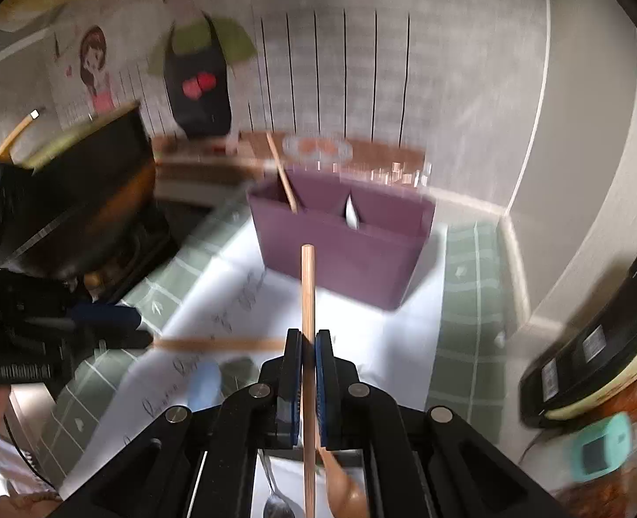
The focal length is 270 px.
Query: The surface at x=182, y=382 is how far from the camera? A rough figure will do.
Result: 23 cm
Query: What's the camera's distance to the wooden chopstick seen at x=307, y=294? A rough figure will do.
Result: 12 cm
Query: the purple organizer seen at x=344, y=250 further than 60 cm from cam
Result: no
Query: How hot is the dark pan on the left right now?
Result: The photo can't show how hot the pan is.
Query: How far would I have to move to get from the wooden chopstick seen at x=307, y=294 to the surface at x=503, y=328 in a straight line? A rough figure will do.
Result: 25 cm
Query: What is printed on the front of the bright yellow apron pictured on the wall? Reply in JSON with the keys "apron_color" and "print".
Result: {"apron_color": "black, not bright yellow", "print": "red hearts"}
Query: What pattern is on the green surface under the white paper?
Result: It has a checked pattern of pale lines on green.
